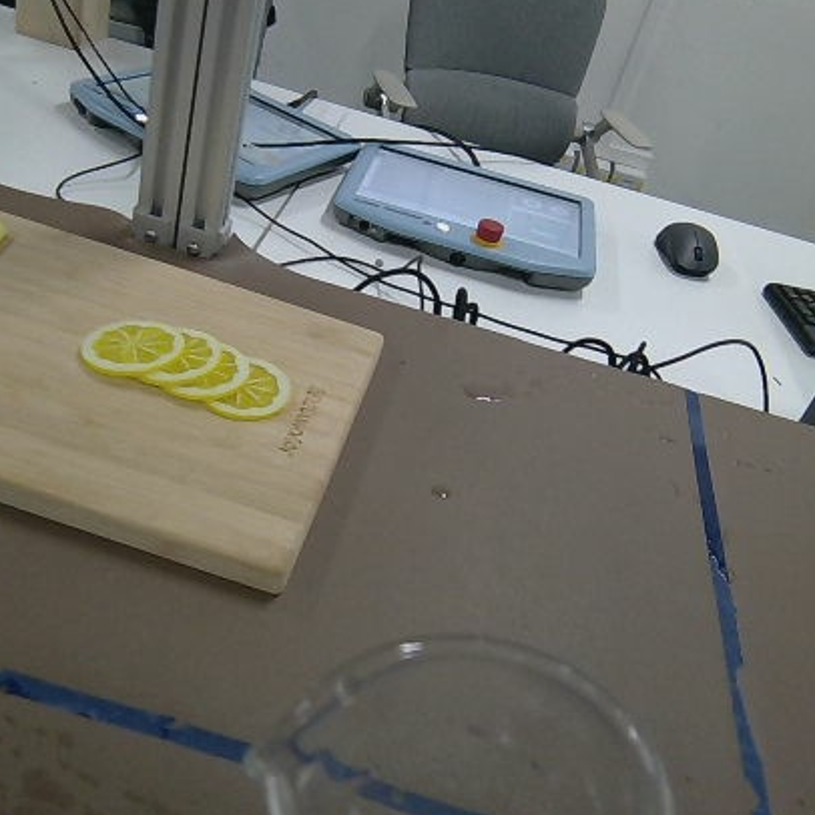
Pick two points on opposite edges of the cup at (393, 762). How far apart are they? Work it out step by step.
Actual size ≈ 18.4 cm
Edge pixels: (245, 762), (659, 762)
Size in pixels = 659 − 245 = 414 px
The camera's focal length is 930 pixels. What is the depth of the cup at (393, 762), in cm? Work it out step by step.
Depth = focal length × actual size ÷ size in pixels = 930 × 18.4 ÷ 414 = 41.3 cm
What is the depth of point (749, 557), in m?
0.56
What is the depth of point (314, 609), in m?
0.45
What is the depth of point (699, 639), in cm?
50.0
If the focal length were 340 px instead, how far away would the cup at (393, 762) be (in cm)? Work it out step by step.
Depth = focal length × actual size ÷ size in pixels = 340 × 18.4 ÷ 414 = 15.1 cm
